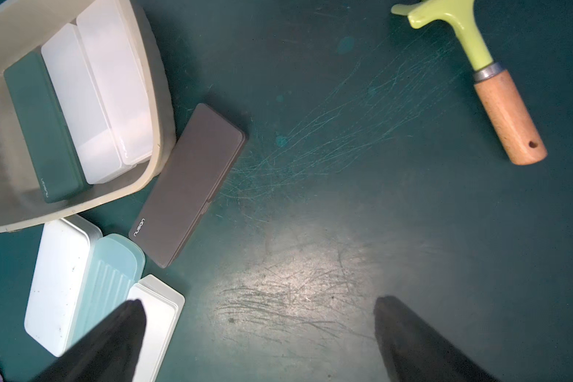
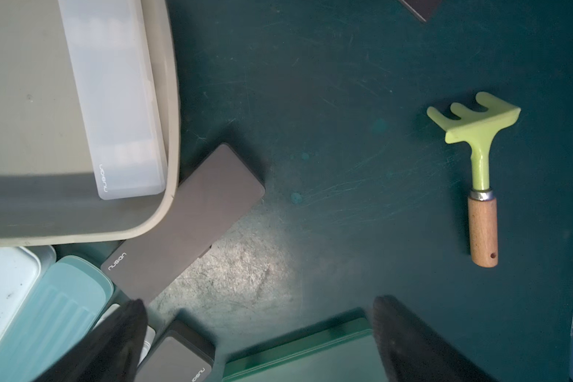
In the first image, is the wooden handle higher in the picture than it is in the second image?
Yes

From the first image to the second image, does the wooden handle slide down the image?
Yes

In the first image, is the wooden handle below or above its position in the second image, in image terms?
Above

